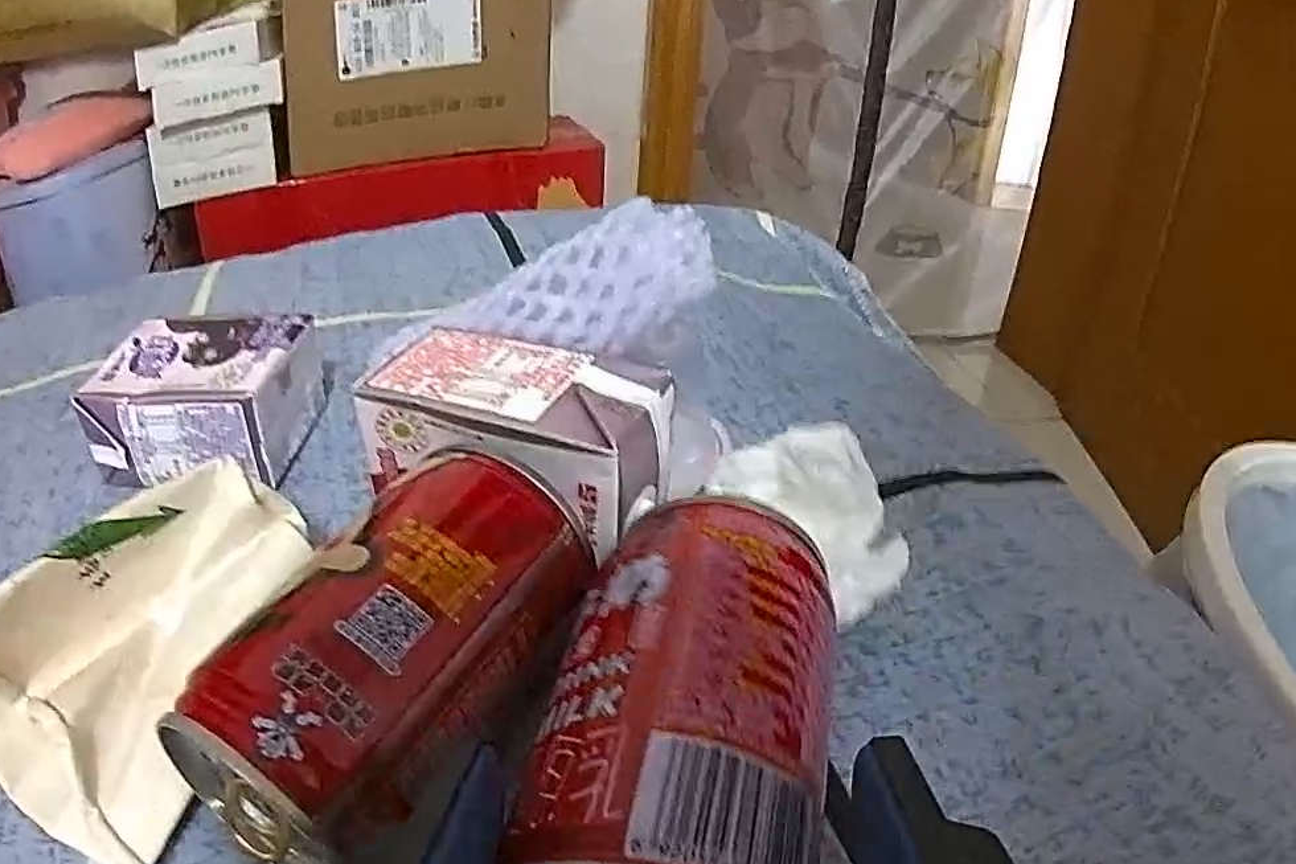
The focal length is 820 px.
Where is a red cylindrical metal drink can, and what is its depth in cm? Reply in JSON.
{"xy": [660, 850], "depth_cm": 10.2}
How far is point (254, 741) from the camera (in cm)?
11.0
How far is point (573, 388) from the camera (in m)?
0.181
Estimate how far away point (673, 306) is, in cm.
19.7
